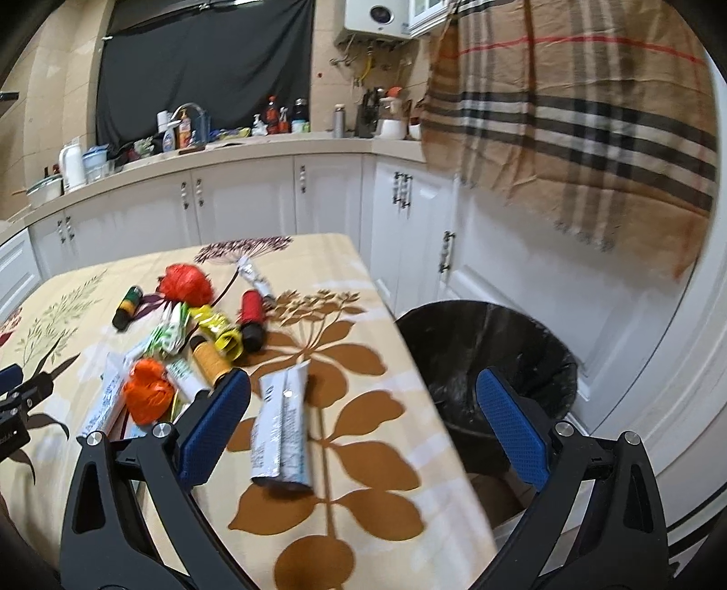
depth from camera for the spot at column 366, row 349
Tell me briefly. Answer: Somewhere near 24.3 centimeters.
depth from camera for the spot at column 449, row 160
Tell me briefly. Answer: Somewhere near 58.0 centimeters.
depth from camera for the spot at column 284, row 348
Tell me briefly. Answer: Somewhere near 24.0 centimeters.
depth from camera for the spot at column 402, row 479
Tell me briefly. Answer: Somewhere near 14.1 centimeters.
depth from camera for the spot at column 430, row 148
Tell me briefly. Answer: Somewhere near 56.6 centimeters.
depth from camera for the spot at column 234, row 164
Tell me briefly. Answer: Somewhere near 95.1 centimeters.
